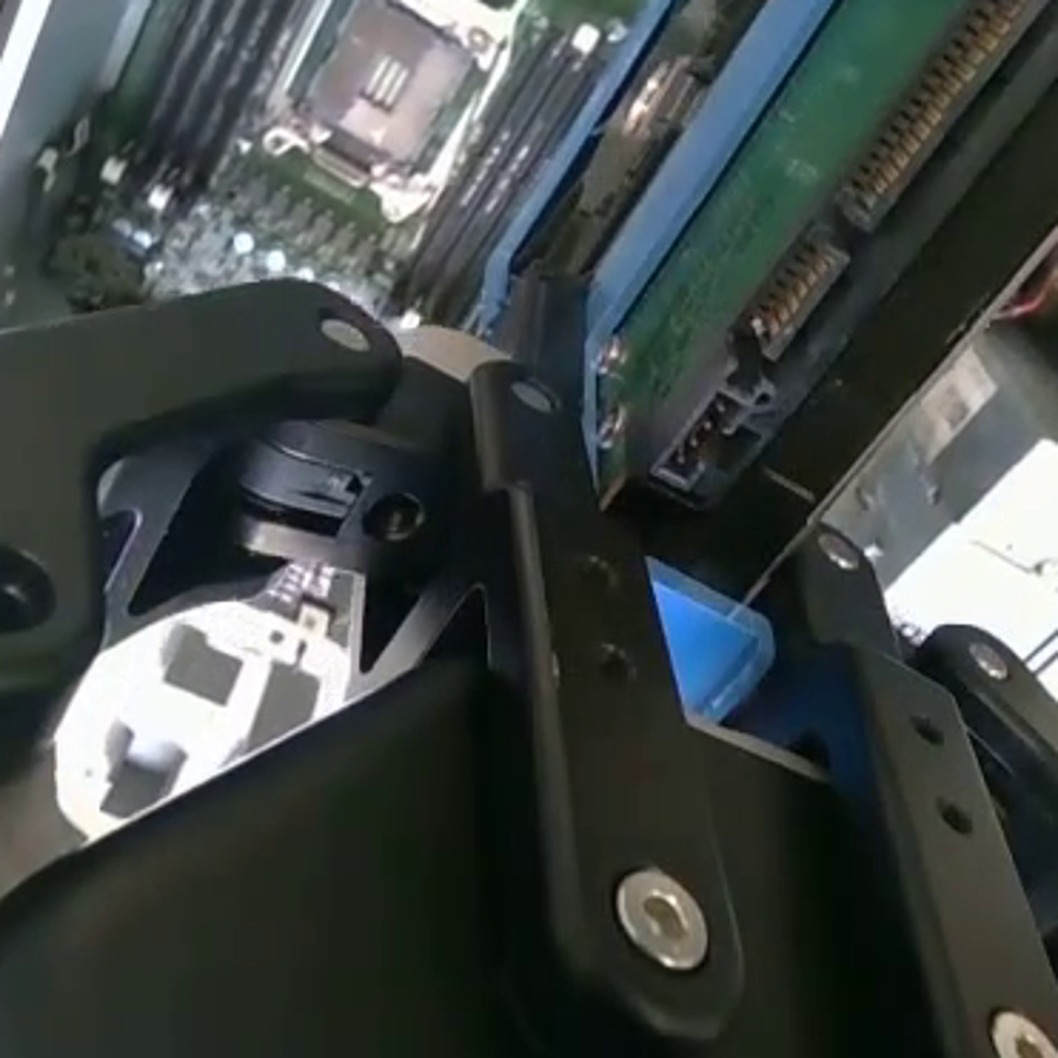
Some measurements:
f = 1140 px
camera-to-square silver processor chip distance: 463 millimetres
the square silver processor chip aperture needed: 51 millimetres
